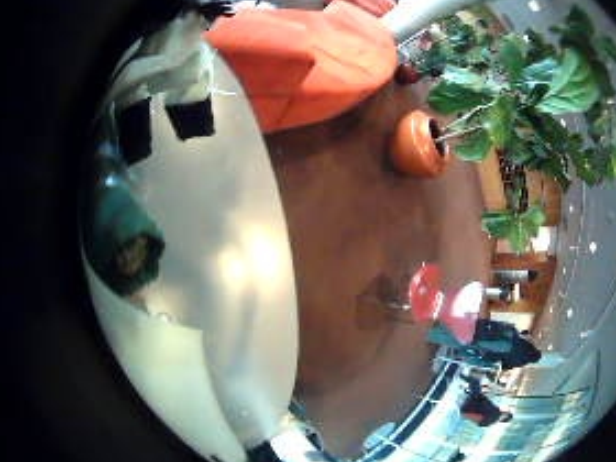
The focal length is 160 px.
- How far away does the spot at pixel (394, 148) sit from the point where this was shot?
1) 353.6 cm
2) 204.1 cm
3) 68.0 cm
4) 117.8 cm
- 4) 117.8 cm
- Tell me how far into the scene the spot at pixel (386, 359) sits, measured from the camera.
1) 207.2 cm
2) 132.2 cm
- 2) 132.2 cm
- Estimate the distance from the camera to the spot at pixel (254, 133).
1) 10.6 cm
2) 4.8 cm
3) 23.3 cm
4) 2.2 cm
- 3) 23.3 cm
- Tell me the distance from the viewpoint to the spot at pixel (342, 234).
1) 118.8 cm
2) 61.0 cm
- 1) 118.8 cm
- So how far away from us is the spot at pixel (260, 185) in this picture?
1) 41.1 cm
2) 24.0 cm
3) 14.1 cm
- 2) 24.0 cm
- Who is nearer to the camera, the spot at pixel (434, 344) or the spot at pixel (346, 60)?
1) the spot at pixel (346, 60)
2) the spot at pixel (434, 344)
- 1) the spot at pixel (346, 60)
- In the actual world, the spot at pixel (394, 148) is how far from the spot at pixel (434, 344)?
1) 160.8 cm
2) 273.0 cm
- 2) 273.0 cm
